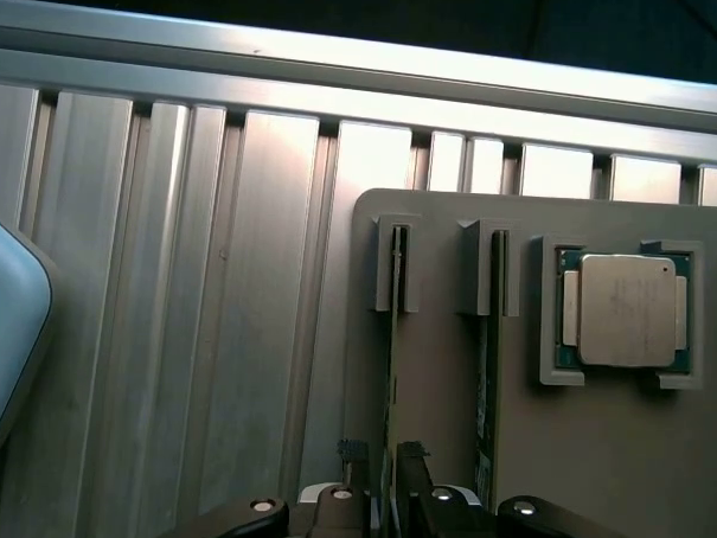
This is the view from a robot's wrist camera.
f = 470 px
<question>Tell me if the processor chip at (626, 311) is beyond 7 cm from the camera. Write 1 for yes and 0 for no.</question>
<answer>1</answer>
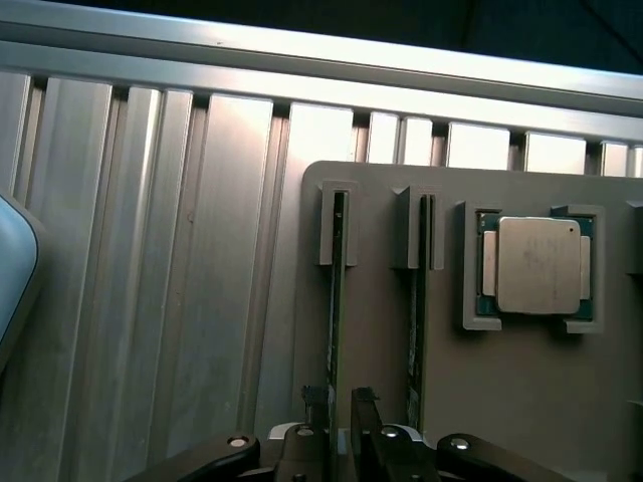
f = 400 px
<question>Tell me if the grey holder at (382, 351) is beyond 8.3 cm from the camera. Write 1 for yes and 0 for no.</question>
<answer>1</answer>
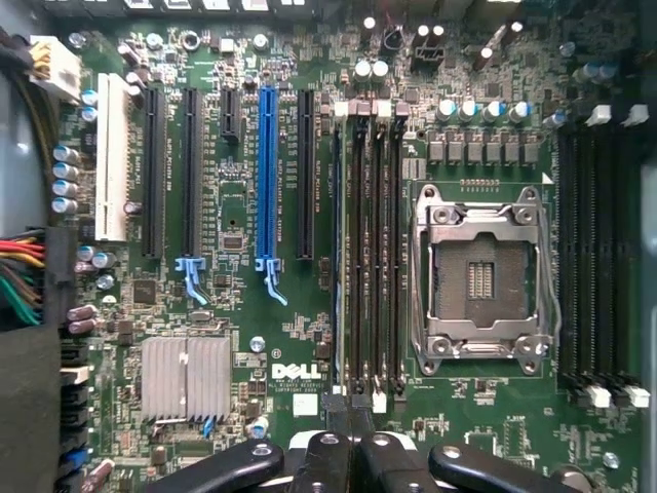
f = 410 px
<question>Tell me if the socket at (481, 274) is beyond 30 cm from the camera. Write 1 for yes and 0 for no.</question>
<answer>0</answer>
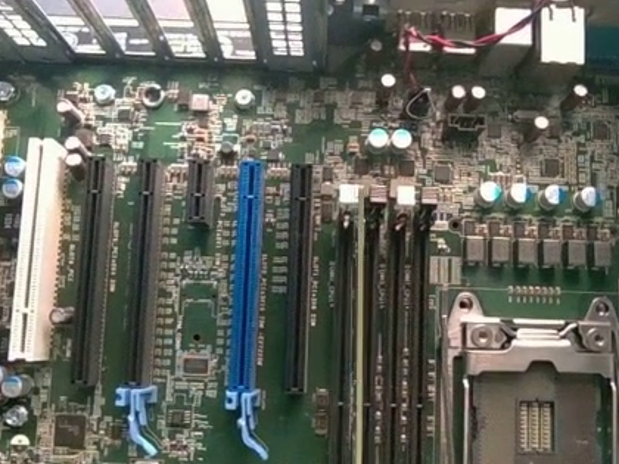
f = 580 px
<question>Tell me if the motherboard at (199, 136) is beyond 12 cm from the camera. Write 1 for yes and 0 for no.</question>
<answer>1</answer>
